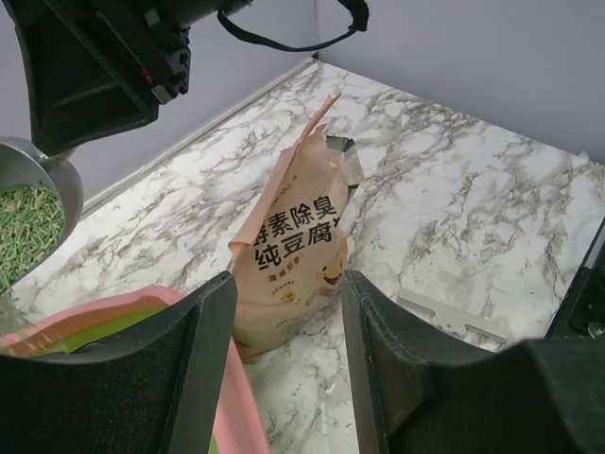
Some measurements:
### The surface at (260, 338) or the surface at (7, 143): which one is farther away from the camera?
The surface at (260, 338).

### the depth at the surface at (170, 301)?
Roughly 37.3 centimetres.

### Give me the depth of the surface at (163, 340).
Roughly 7.9 centimetres.

### What's the z-distance of the surface at (439, 51) from the camera?
Roughly 77.5 centimetres.

